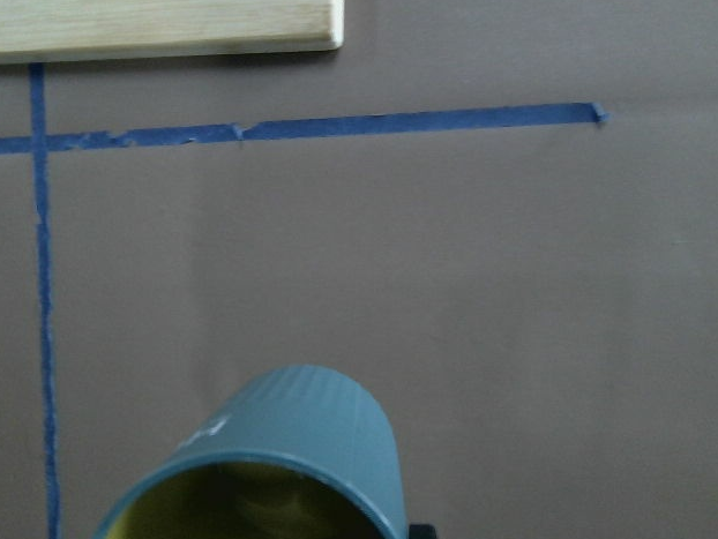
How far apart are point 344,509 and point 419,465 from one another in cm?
9.7

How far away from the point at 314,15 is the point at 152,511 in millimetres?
231

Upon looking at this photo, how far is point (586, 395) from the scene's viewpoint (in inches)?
10.57

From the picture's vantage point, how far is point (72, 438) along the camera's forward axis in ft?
1.059

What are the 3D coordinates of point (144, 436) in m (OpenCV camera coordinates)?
(-0.126, 0.099, 0.314)

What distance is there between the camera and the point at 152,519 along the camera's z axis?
0.507ft

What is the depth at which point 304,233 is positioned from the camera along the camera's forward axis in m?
0.291

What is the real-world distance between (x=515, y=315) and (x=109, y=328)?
232 millimetres

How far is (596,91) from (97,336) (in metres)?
0.305

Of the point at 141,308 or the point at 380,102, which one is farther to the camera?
the point at 141,308

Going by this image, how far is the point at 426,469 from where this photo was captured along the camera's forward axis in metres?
0.285

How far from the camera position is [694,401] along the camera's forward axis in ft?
0.853

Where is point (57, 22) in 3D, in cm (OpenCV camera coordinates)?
(-16.7, -13.7, 29.4)

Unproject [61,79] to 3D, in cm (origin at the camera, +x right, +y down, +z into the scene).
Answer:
(-17.5, -11.2, 31.3)

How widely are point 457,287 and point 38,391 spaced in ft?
0.854

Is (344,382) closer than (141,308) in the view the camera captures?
Yes

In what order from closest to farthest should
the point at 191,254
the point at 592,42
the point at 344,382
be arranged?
the point at 344,382
the point at 592,42
the point at 191,254

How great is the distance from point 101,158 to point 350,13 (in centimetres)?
16.5

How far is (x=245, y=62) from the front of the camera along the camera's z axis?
29.2 centimetres

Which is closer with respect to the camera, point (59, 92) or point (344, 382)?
point (344, 382)

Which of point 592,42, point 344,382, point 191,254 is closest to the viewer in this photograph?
point 344,382

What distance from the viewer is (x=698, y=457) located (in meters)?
0.261

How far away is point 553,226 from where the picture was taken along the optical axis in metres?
0.268
